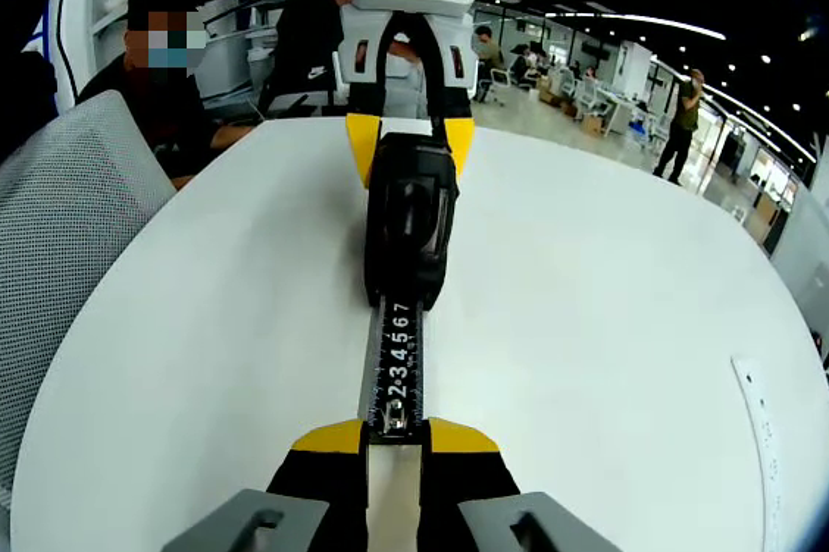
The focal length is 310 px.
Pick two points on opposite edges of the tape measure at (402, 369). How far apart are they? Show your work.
Physical span ≈ 2.1 cm
Endpoints: (375, 369), (421, 369)
Apparent span = 421 - 375 = 46 px
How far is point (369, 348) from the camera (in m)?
0.168
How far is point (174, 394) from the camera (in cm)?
13.0
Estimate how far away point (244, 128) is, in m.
0.875
